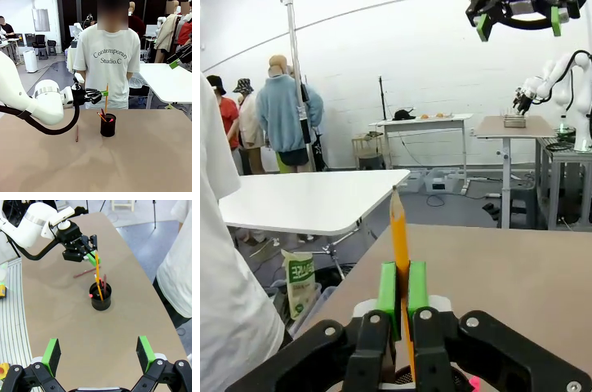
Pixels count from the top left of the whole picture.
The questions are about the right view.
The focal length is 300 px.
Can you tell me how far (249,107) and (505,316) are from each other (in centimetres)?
338.3

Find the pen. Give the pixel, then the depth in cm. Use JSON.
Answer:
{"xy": [399, 237], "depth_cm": 14.5}

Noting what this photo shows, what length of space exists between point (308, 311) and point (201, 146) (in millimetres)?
1458

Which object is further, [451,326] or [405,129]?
[405,129]

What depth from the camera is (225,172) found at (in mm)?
520

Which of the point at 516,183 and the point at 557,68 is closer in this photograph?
the point at 557,68

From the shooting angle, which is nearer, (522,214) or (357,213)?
(357,213)

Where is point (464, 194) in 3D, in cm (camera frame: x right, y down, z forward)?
(83.7, -2.6, 358.2)

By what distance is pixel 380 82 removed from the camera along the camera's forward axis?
425.4 cm

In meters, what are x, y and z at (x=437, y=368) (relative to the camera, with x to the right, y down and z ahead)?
(0.013, 0.055, 0.083)

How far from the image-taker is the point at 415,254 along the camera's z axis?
25.16 inches

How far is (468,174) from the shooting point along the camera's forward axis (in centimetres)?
422.1

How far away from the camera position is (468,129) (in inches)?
161.95

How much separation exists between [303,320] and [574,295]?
4.962 ft

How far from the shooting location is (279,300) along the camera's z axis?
1549mm

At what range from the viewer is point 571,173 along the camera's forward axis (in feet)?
8.13

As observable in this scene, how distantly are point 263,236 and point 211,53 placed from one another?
15.295ft

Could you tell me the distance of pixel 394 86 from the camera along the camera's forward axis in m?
4.22
